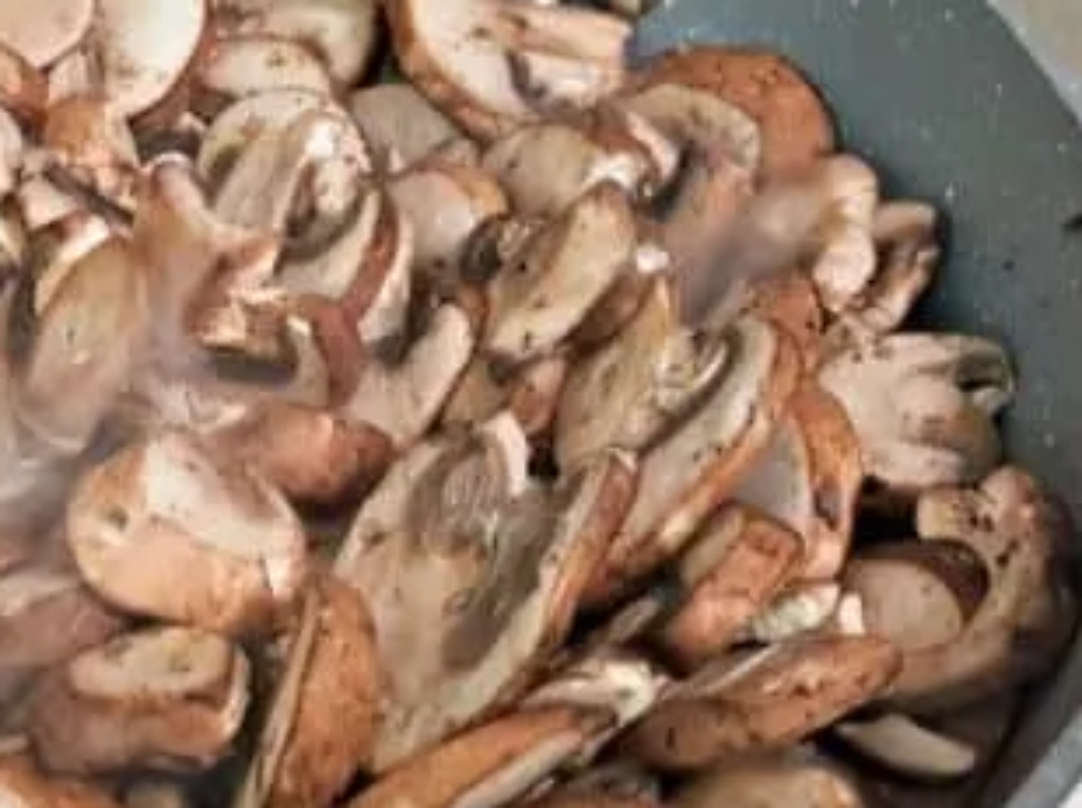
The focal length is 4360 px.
The span of the brown mushroom cap at (470, 575) along its longest direction is 48 millimeters.
